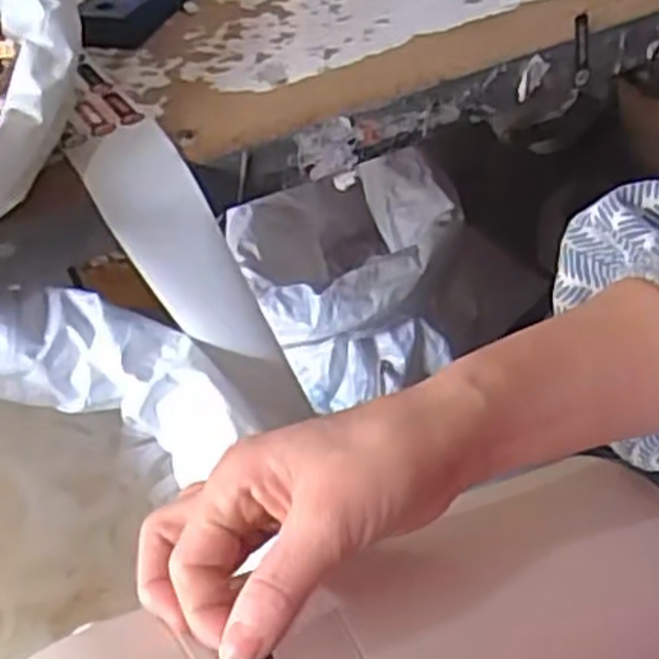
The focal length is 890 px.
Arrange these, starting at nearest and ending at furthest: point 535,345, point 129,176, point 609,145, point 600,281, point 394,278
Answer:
point 535,345
point 600,281
point 129,176
point 394,278
point 609,145

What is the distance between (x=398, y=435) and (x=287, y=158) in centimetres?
32.7

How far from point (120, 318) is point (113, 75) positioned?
0.589 feet

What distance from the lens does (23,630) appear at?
2.088 ft

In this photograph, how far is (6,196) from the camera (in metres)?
0.51

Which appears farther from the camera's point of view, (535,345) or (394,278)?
(394,278)

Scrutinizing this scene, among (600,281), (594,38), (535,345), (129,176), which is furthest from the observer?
(594,38)

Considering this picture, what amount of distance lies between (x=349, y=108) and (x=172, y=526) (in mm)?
341

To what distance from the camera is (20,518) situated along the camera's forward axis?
0.64m

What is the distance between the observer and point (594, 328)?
339 millimetres

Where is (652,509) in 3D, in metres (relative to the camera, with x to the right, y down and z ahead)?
(0.145, 0.081, 0.388)

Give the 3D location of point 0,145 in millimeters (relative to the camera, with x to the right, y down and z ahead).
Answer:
(-174, -98, 493)

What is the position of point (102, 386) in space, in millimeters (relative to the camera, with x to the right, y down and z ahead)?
(-148, 37, 598)

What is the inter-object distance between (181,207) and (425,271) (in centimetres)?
60.8

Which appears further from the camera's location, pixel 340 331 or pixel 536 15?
pixel 340 331

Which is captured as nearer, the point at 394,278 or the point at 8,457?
the point at 8,457

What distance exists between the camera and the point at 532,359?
1.061 ft

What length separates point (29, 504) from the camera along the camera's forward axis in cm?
64.6

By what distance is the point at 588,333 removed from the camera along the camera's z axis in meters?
0.34

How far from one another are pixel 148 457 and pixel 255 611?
0.38 m

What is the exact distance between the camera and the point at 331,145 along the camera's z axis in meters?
0.59

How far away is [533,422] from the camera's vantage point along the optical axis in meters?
0.32

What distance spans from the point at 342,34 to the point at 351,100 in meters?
0.09
